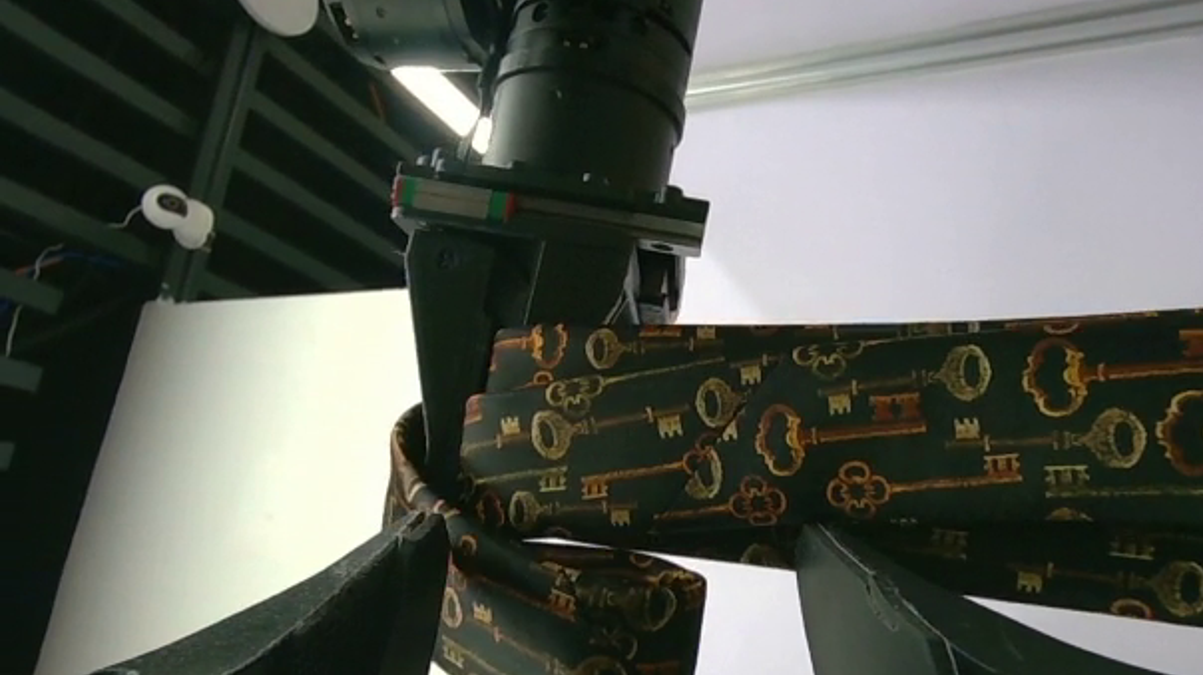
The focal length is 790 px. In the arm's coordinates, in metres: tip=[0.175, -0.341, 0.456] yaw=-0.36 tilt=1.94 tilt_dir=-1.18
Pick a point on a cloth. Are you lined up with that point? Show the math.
Cloth: pixel (1064, 462)
Where the gripper would land if lowered straight down: (621, 528)
Offset right in the image ≈ 0.016 m
Offset up in the image ≈ -0.016 m, ignoring height (the point only appears above the landing spot because of the viewpoint)
Image right, in the arm's axes = (cos(yaw), sin(yaw)) = (cos(-0.36), sin(-0.36)) = (0.936, -0.352)
Image up, in the arm's axes = (-sin(yaw), cos(yaw)) = (0.352, 0.936)
Move = offset right × image right + offset up × image up = 0.016 × (0.936, -0.352) + (-0.016) × (0.352, 0.936) = (0.009, -0.021) m
New position = tip + move = (0.175, -0.341) + (0.009, -0.021) = (0.184, -0.362) m
Length of the move = √(0.009² + (-0.021)²) = 0.023 m
Lined up (within 0.02 m)? 0.023 ≥ 0.02, so no
